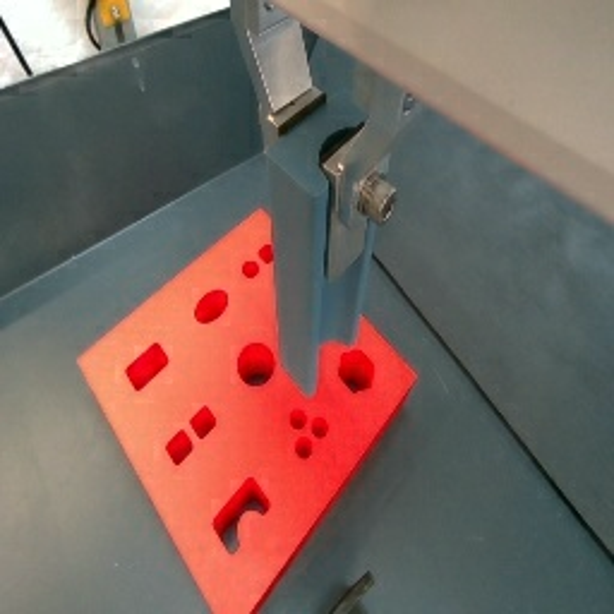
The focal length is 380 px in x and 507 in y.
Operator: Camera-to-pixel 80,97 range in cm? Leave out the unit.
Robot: 40.0
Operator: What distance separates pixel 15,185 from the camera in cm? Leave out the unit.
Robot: 39.4
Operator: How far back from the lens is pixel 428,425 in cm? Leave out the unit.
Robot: 38.9
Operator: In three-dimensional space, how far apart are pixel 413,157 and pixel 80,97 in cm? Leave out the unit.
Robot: 37.9
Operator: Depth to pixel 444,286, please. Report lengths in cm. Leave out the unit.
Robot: 42.9
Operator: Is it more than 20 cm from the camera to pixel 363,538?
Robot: yes
